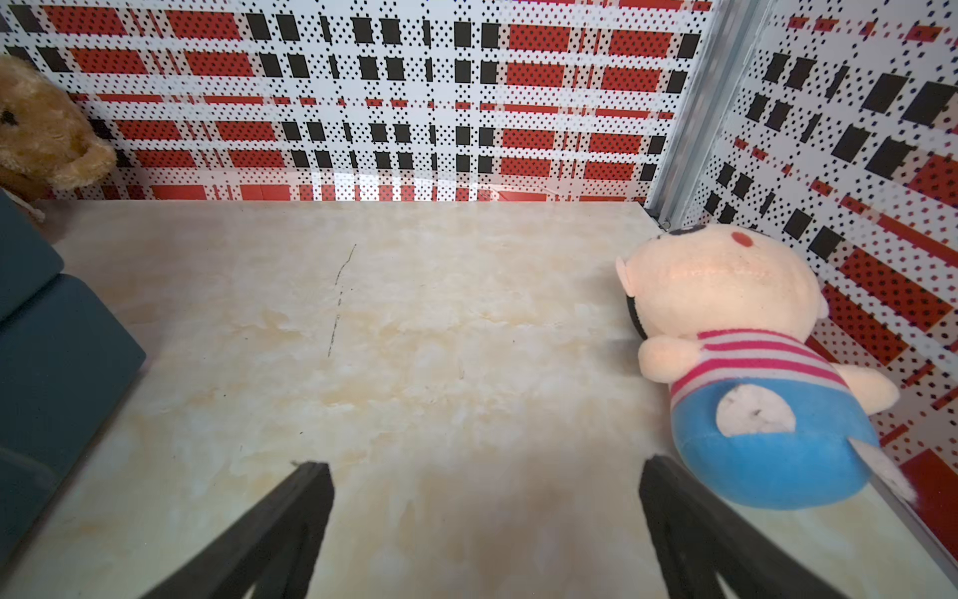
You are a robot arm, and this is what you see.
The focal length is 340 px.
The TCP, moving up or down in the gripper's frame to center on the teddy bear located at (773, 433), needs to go 3.3 centimeters down.
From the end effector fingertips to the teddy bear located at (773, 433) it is 14.5 centimeters.
